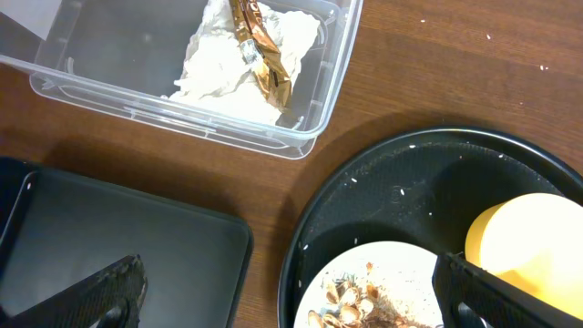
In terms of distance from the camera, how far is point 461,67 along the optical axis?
34.4cm

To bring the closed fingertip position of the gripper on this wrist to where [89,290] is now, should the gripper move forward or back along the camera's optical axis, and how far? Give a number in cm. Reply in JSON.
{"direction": "back", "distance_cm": 2.5}

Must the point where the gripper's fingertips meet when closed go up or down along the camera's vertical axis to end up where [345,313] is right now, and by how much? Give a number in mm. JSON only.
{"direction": "down", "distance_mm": 113}

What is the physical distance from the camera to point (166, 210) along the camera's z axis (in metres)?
0.31

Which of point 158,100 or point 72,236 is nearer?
point 158,100

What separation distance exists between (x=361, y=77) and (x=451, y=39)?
12.0cm

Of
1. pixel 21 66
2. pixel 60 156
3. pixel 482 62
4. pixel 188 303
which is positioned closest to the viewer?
pixel 21 66

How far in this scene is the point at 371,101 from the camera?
1.103 ft

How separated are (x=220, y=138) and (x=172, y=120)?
0.06m

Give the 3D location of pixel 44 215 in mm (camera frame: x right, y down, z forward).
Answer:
(-262, 53, 309)

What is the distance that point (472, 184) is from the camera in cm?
32.1

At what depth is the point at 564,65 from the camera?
1.137 ft

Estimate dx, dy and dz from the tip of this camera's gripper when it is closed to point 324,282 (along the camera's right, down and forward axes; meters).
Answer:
(0.034, 0.085, 0.202)

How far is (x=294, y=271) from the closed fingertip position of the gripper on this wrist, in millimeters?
221

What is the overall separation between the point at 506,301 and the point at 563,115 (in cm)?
39.1

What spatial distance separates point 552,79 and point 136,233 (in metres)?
0.50

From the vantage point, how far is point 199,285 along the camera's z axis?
0.991ft

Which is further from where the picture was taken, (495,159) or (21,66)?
(495,159)

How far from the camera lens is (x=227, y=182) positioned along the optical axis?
320 millimetres

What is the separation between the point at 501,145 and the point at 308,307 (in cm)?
26.7

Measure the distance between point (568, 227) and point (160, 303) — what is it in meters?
0.41

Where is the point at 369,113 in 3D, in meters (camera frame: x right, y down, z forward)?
(0.087, -0.058, 0.334)

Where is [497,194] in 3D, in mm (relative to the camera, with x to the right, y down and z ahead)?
(224, 32, 320)

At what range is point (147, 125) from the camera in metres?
0.33

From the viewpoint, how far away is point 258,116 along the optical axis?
1.024ft

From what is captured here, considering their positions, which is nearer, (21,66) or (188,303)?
(21,66)

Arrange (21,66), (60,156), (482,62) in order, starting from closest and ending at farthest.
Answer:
(21,66)
(60,156)
(482,62)
